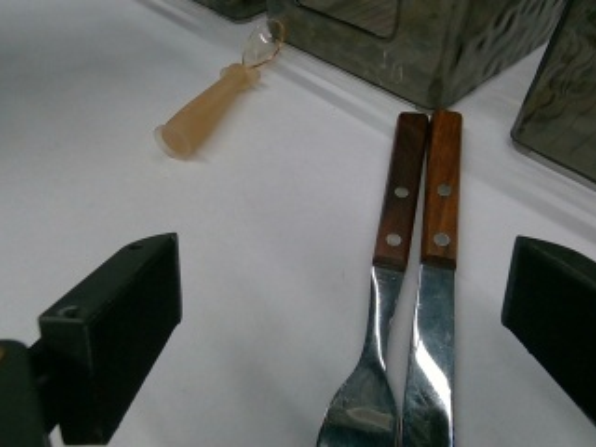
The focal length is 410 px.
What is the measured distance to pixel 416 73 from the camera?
215mm

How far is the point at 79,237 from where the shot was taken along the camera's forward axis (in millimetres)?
180

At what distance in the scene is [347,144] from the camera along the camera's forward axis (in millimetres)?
211

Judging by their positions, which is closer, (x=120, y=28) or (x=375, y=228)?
(x=375, y=228)

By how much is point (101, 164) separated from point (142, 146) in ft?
0.076

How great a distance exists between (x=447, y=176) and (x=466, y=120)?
0.199ft

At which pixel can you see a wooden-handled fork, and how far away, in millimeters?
(392, 231), 161 millimeters

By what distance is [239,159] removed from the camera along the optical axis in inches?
8.21

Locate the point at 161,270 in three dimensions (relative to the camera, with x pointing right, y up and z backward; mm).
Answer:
(-29, -10, -85)

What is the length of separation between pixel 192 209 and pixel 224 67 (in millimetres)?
130

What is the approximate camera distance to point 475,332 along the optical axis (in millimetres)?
141

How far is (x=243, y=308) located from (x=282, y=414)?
0.041 metres

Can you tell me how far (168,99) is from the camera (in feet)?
0.820

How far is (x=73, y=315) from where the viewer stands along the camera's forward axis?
0.208ft

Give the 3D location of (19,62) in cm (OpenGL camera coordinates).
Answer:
(-20.3, 11.8, -29.5)

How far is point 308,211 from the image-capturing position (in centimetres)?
18.2

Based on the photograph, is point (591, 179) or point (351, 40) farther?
point (351, 40)

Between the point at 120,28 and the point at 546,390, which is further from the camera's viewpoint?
the point at 120,28
